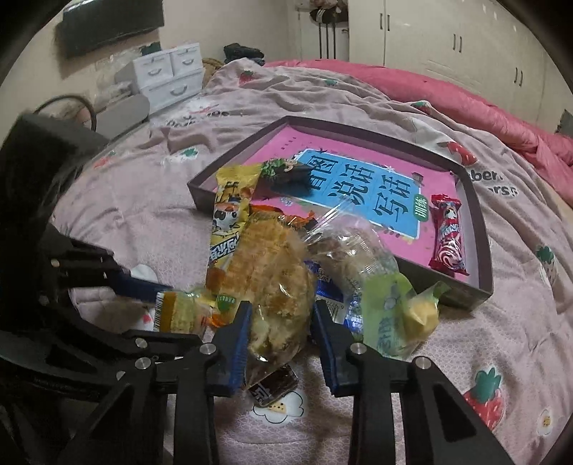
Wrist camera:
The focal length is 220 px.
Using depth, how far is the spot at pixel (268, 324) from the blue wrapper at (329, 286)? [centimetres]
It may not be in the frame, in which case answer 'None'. About 3.9 centimetres, straight-line.
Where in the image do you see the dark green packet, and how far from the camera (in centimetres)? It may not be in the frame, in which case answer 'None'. (286, 171), 21.2 centimetres
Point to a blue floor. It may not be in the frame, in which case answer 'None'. None
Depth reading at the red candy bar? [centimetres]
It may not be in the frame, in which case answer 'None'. About 15.6 centimetres.
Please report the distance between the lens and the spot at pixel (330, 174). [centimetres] About 25.1 centimetres.
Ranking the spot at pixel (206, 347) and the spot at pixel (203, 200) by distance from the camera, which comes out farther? It's the spot at pixel (203, 200).
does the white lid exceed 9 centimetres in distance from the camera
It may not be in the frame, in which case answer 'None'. None
